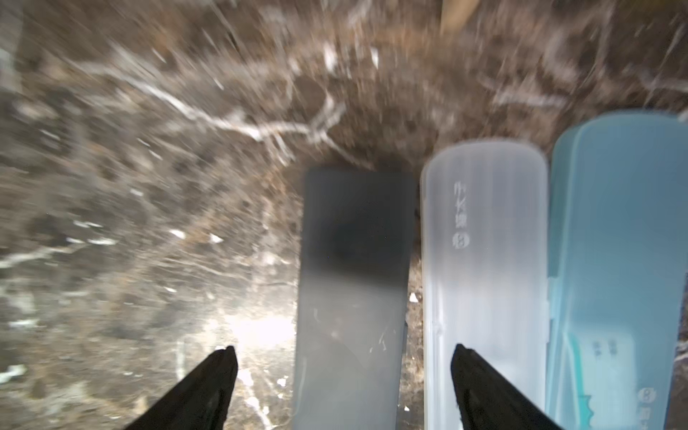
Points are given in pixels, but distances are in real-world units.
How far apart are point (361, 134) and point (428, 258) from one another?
0.303 ft

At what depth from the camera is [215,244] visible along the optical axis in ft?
0.58

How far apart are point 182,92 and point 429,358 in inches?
9.82

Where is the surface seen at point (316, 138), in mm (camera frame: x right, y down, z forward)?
(-17, -54, 170)

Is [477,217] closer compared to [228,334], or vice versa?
[477,217]

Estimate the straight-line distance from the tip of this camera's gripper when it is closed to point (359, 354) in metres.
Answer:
0.07

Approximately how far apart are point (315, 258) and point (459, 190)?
101 mm

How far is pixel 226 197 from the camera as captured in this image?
0.572 ft

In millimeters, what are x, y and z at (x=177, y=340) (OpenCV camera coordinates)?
(-124, 85, 183)

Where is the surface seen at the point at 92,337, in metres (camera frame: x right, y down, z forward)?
(-0.191, 0.083, 0.185)

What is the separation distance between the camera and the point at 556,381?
0.16m

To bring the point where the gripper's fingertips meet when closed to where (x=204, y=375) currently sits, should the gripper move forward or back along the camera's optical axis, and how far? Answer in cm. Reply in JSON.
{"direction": "back", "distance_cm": 2.0}

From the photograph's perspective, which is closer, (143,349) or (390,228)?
(390,228)

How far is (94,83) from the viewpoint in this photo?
0.17 metres

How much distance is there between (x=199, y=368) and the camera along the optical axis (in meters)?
0.08

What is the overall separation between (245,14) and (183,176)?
113mm

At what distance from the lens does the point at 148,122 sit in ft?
0.57

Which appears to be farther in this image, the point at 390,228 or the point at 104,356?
the point at 104,356

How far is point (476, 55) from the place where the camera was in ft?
0.53

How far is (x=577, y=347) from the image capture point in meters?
0.15

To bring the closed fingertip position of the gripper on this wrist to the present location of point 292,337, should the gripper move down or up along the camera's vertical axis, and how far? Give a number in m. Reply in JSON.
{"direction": "down", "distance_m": 0.030}

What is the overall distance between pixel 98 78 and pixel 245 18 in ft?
0.38

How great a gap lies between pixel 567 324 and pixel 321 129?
7.93 inches

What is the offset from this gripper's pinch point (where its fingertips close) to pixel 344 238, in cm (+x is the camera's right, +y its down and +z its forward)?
(0.2, -4.0, 6.0)

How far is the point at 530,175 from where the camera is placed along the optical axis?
0.15 m
